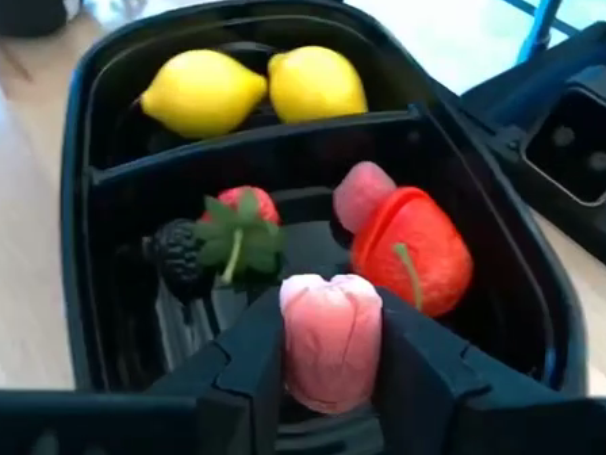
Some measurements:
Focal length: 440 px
> From the camera, how far is the dark berry at (172, 251)?
17.7 cm.
> Distance of pixel (410, 337) from the lens?
7.6 cm.
> Work out how far the dark berry at (172, 251) is from the strawberry at (244, 226).
3.1 cm.
> Which is at a greater distance from the camera, pixel (545, 49) or pixel (99, 241)?
Pixel (545, 49).
> Where along the depth axis is the strawberry at (244, 226), counting from the camera?
17.6 cm.
> I'd like the distance from the camera to pixel (38, 374).
16.6 cm.
